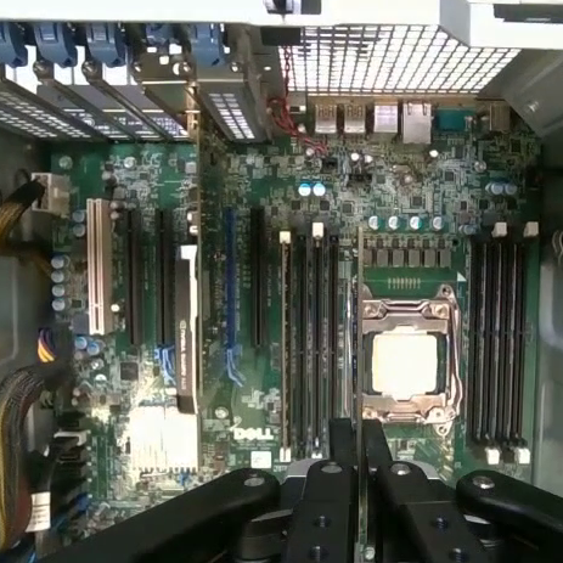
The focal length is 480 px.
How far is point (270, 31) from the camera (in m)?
0.176
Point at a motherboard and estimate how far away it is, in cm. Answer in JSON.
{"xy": [297, 287], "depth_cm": 31.2}
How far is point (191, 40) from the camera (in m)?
0.191
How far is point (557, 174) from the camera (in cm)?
28.9
